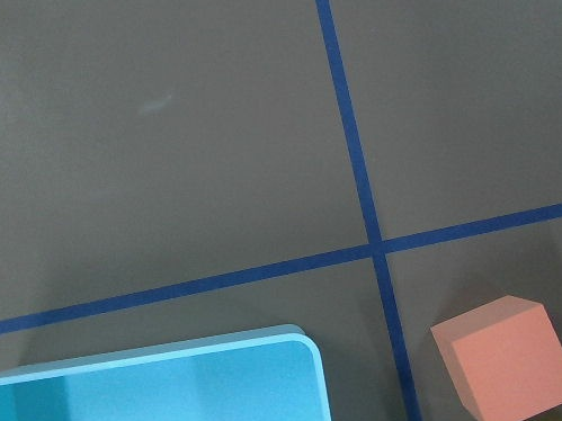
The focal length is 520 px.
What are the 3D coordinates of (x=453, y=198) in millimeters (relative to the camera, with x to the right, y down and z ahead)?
(130, -9, 392)

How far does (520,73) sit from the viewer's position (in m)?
0.39

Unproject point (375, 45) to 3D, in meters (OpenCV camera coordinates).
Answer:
(0.073, -0.127, 0.401)

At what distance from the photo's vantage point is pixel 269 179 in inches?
15.73

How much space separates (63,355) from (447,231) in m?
0.31

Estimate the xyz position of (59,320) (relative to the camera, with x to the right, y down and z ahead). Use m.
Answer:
(-0.169, 0.084, 0.402)

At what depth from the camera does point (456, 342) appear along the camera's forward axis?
0.33 m

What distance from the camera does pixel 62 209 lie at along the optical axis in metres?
0.41

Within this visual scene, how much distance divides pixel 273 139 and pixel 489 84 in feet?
0.56

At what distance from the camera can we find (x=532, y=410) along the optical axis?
0.32 meters

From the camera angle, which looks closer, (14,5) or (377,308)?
(377,308)

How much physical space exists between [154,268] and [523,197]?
0.929ft

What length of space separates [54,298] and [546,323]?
1.147 feet

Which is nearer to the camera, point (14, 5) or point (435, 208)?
point (435, 208)

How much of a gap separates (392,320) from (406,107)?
16.1cm

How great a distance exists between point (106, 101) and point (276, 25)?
5.71 inches

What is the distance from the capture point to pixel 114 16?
413 mm

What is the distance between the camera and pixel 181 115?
0.41 meters

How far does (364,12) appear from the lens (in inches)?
15.86

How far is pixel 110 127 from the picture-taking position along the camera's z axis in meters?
0.41
